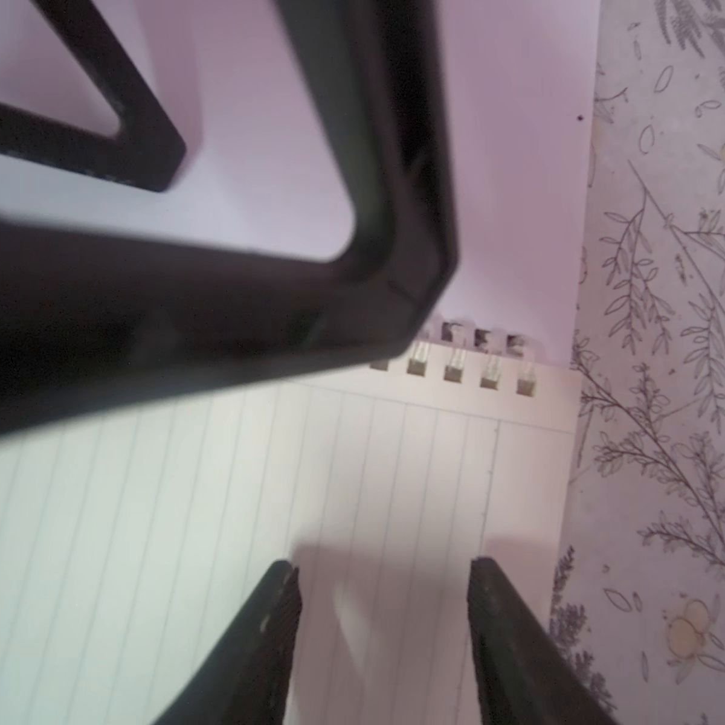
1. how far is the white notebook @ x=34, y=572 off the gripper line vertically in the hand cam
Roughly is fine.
Up by 3 millimetres
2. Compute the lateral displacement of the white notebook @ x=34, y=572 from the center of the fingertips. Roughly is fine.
Left by 81 millimetres
